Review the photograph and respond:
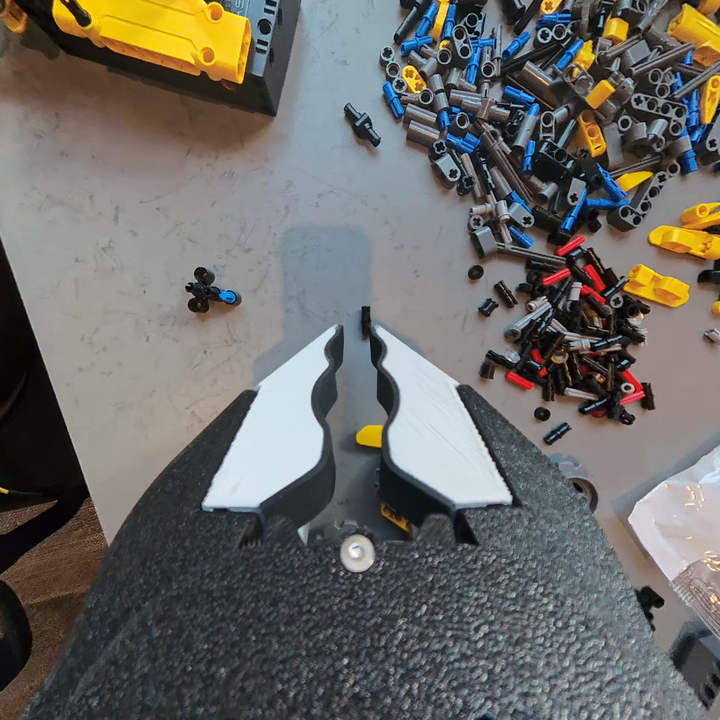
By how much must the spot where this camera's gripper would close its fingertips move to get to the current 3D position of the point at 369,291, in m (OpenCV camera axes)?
(0.006, -0.024, 0.015)

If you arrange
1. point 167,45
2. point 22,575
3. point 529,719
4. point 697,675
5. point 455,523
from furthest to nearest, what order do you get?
point 22,575 > point 697,675 > point 167,45 > point 455,523 > point 529,719

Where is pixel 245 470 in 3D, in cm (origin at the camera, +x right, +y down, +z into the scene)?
(-2.7, 2.6, 7.0)

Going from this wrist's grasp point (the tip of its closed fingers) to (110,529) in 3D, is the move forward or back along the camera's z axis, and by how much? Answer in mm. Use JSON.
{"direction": "forward", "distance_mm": 19}

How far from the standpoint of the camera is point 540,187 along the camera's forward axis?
0.160 m

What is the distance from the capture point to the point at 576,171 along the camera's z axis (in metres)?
0.161

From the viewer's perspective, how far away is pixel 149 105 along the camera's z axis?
0.153 meters

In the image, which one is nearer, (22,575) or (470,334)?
(470,334)

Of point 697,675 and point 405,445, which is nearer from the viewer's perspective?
point 405,445

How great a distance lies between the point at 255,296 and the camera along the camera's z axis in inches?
6.49

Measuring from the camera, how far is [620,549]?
18.9cm

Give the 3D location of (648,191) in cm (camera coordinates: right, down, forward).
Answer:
(15.4, -9.0, 16.1)

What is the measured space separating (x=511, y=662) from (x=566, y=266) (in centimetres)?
18.5

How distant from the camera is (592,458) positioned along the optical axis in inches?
7.17

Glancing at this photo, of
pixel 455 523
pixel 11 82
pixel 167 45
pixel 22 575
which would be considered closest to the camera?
pixel 455 523

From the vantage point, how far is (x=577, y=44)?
15.4 centimetres

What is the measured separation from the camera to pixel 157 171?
156 mm

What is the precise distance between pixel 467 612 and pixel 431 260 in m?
0.156

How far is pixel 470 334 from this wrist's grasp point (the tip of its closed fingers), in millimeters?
66

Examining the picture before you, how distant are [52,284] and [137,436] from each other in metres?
0.091

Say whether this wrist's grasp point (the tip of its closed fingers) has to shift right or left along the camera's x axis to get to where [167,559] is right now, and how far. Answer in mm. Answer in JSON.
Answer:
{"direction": "left", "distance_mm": 34}

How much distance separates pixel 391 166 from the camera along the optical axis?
162 mm

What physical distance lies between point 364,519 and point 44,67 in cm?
28.8

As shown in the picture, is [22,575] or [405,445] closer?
[405,445]

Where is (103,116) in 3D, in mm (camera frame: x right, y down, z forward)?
(-130, -123, 152)

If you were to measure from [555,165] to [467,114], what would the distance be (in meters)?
0.053

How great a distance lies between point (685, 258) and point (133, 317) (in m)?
0.310
